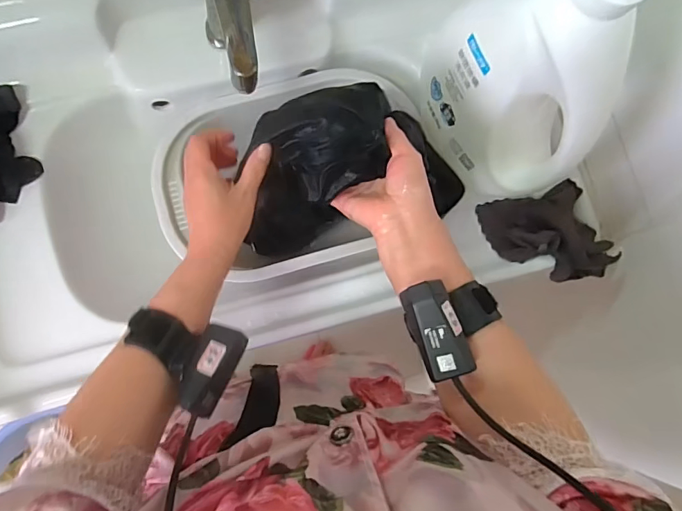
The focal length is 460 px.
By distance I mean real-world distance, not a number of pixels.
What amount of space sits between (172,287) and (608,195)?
53.7 cm

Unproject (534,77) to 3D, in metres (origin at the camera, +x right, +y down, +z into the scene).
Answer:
(0.171, -0.161, 0.429)

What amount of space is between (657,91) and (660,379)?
35.7cm

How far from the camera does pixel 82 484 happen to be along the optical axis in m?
0.27

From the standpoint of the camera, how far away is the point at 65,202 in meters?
0.53

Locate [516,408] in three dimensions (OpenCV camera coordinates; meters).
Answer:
(0.123, 0.109, 0.340)

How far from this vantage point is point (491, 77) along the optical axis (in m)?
0.47

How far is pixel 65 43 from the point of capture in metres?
0.52

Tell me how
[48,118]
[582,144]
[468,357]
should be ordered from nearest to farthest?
[468,357] → [582,144] → [48,118]

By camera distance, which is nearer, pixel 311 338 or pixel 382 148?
pixel 382 148

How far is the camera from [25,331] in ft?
1.66

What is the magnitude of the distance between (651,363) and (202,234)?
0.60 meters

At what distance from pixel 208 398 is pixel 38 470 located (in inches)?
4.56

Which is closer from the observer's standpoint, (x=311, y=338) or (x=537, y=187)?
(x=537, y=187)

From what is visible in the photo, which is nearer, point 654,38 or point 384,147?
point 384,147

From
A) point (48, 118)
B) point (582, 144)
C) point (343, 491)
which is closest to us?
point (343, 491)

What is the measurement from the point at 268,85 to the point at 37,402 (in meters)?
0.48

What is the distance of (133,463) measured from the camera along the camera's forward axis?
12.03 inches

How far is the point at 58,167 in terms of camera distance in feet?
1.75

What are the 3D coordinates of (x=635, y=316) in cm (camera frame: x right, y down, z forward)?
(37.8, 7.9, 63.5)

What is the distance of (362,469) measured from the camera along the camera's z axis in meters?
0.26

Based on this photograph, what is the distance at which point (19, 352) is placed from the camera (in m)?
0.49

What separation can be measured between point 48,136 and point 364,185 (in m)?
0.40
